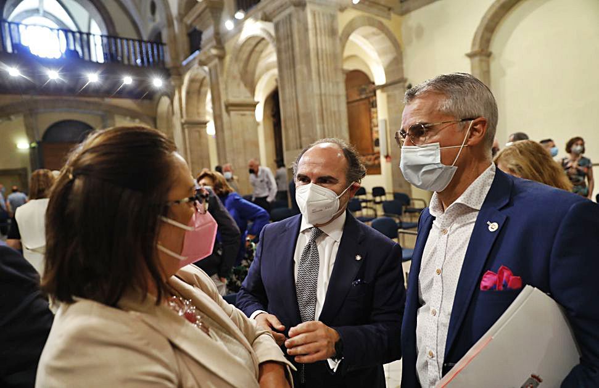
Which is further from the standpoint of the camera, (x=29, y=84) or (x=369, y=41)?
(x=29, y=84)

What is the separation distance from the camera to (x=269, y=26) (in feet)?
29.5

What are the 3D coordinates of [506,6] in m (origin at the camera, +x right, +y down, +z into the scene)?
(4.34, -3.92, 7.60)

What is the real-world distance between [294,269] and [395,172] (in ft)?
28.2

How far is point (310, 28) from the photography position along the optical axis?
7.71 m

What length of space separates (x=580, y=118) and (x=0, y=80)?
1713cm

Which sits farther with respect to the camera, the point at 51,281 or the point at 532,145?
the point at 532,145

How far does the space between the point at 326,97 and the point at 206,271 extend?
5687mm

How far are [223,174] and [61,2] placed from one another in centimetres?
1765

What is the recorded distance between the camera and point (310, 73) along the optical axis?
775cm

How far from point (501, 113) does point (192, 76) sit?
10.2 metres

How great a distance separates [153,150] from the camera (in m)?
0.90

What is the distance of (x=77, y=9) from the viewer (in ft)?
64.4

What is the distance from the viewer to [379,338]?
1460 mm

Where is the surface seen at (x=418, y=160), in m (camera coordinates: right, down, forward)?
(0.44, -0.12, 1.35)

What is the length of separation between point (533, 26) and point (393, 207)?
478cm

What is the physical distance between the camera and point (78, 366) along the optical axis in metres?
0.71

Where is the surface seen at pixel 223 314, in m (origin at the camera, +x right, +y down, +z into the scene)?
(-0.23, 0.37, 1.11)

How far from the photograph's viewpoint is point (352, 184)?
1786mm

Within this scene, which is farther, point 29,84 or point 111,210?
point 29,84

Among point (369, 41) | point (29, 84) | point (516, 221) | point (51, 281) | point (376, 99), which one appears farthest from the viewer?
point (29, 84)

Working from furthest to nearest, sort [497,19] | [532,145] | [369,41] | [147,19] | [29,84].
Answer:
[147,19]
[29,84]
[369,41]
[497,19]
[532,145]

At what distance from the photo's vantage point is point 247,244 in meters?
3.83
